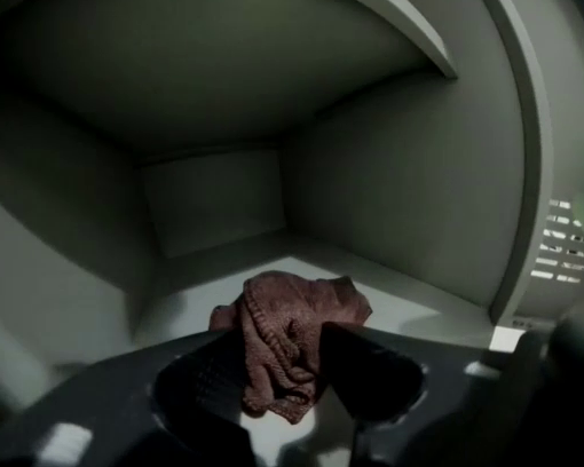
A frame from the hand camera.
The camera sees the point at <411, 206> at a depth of 17.3cm.
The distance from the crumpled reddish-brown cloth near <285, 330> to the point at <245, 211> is 34.9cm.
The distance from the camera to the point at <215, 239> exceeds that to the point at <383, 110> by 20.8cm.
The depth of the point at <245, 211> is 39.7cm.
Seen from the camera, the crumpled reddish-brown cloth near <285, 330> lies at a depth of 8.2cm.
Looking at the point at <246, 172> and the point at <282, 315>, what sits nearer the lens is the point at <282, 315>.
